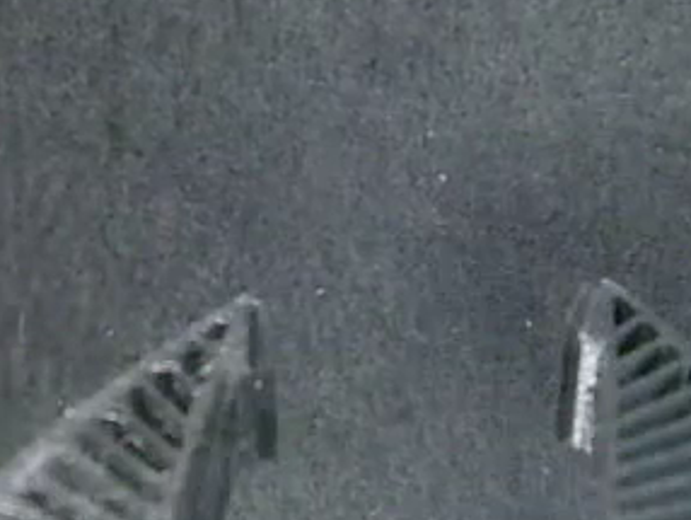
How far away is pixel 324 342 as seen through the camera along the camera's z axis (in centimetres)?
17.5

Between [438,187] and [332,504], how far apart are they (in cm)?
5.2

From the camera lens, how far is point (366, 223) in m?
0.18

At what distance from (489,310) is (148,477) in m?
0.09

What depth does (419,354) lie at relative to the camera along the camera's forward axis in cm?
17.5

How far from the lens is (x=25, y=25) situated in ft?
0.59

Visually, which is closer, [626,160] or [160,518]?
[160,518]

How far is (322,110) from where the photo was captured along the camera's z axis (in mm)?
177

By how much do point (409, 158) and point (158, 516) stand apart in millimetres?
93

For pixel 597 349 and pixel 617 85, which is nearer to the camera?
pixel 597 349

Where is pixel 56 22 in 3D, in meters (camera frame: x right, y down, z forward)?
(-0.048, -0.039, 0.179)

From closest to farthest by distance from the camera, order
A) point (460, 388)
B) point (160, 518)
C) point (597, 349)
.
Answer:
point (160, 518)
point (597, 349)
point (460, 388)

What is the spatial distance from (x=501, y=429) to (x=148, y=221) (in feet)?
0.21

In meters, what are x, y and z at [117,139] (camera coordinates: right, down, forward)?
(-0.037, -0.020, 0.178)

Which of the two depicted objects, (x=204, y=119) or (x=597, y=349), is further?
(x=204, y=119)

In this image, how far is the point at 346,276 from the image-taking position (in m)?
0.18

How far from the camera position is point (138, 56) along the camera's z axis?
17.8cm

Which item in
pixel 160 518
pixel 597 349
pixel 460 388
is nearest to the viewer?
pixel 160 518

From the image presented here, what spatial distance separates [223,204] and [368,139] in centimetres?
2.6

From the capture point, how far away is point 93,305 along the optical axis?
0.18 m

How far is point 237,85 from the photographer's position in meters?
0.18

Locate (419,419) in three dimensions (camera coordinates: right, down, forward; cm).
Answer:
(1.2, 2.5, 17.4)

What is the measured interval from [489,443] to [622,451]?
0.237 feet
